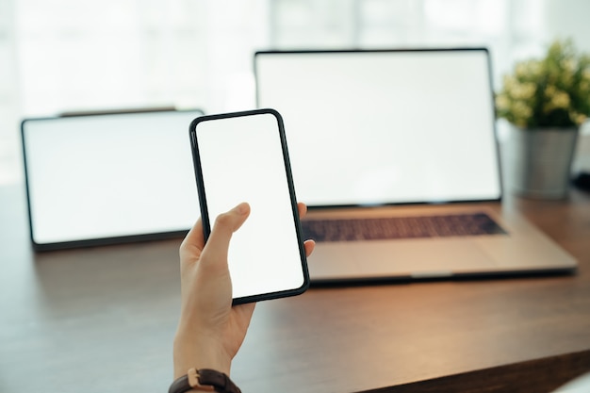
object width the metal plant pot near (542, 161) (m):
0.10
the laptop near (399, 164) width, estimated (m):
0.35
the laptop keyboard near (401, 228) real-world length (m):
0.24
the laptop near (399, 164) depth (from camera) (m):
1.29
